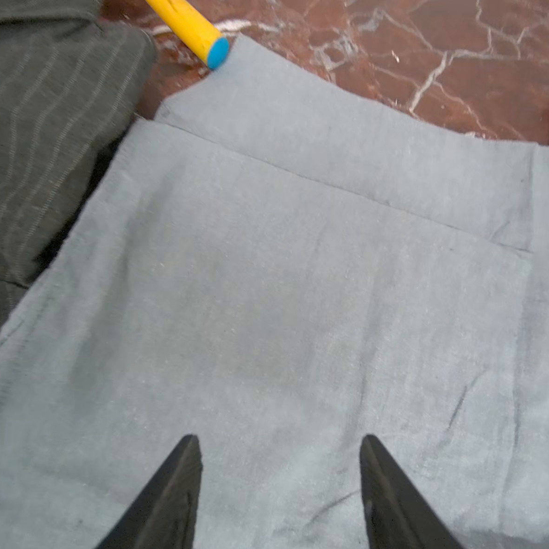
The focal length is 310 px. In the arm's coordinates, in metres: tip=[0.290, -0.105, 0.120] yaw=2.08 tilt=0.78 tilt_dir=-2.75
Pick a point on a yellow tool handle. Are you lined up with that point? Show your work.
Yellow tool handle: pixel (189, 21)
Spot straight below the gripper: (259, 418)
Offset right in the picture ~ -0.061 m
Offset up in the picture ~ 0.280 m
Picture right, in the arm's axes = (cos(yaw), sin(yaw)) = (cos(2.08), sin(2.08)) = (-0.487, 0.873)
Picture up, in the arm's axes = (-sin(yaw), cos(yaw)) = (-0.873, -0.487)
Move = offset right * picture right + offset up * picture up = -0.061 * (-0.487, 0.873) + 0.280 * (-0.873, -0.487) = (-0.215, -0.190) m
Target = tip + move = (0.290, -0.105) + (-0.215, -0.190) = (0.075, -0.295) m
Distance to move = sqrt((-0.215)**2 + (-0.190)**2) = 0.287 m
Lined up (within 0.02 m)? 0.287 >= 0.02, so no
